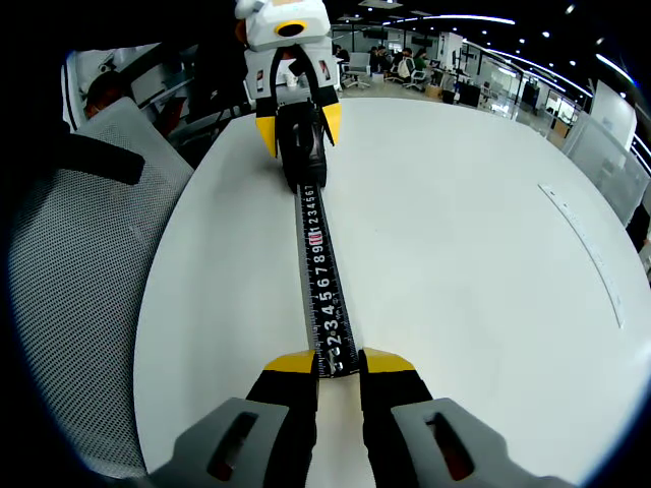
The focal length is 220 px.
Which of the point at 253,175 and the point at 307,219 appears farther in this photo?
the point at 253,175

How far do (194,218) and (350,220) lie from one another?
180 millimetres

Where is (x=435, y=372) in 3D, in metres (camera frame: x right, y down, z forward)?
(0.066, 0.079, 0.112)

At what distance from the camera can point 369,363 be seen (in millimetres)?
93

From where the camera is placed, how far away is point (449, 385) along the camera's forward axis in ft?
0.34

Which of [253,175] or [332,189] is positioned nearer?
[332,189]

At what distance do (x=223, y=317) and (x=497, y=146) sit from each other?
0.54 meters

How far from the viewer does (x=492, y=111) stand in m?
3.10

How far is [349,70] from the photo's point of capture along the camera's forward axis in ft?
11.26

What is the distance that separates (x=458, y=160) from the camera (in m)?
0.27

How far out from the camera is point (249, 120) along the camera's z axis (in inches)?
16.63

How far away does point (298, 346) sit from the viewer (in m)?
0.13

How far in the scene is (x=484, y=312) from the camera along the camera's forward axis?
13.3cm

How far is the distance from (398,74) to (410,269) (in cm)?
545.7

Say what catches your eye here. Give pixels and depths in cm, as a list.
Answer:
- blade (323,280): 14.5 cm
- case (301,142): 18.2 cm

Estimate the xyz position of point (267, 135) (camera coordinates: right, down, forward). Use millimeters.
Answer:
(-70, -121, 198)

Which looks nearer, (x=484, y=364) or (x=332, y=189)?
(x=484, y=364)

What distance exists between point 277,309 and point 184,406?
11.0cm
